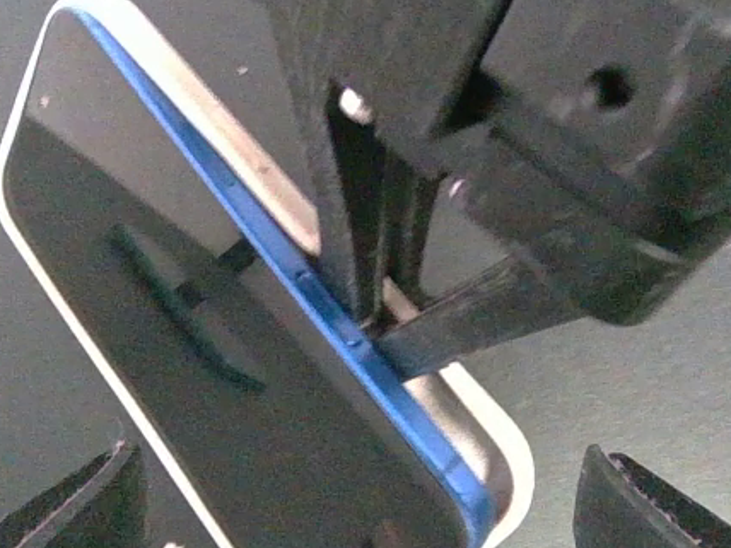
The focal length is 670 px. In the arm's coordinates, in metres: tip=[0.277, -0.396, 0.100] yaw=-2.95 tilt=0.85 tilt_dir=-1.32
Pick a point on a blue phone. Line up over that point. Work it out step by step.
Blue phone: at (344, 507)
Where the gripper would land: (375, 502)
Gap right in the image ≈ -0.007 m
Gap up in the image ≈ -0.001 m
Image right, in the arm's axes = (cos(yaw), sin(yaw)) = (cos(-2.95), sin(-2.95)) = (-0.982, -0.190)
Image up, in the arm's axes = (-sin(yaw), cos(yaw)) = (0.190, -0.982)
Move = gap right · image right + gap up · image up = -0.007 · (-0.982, -0.190) + (-0.001) · (0.190, -0.982) = (0.007, 0.002) m
New position = tip + move = (0.277, -0.396) + (0.007, 0.002) = (0.284, -0.394) m
Distance to move = √(0.007² + 0.002²) = 0.007 m
Lined up before moving (within 0.02 m)? 0.007 < 0.02, so yes
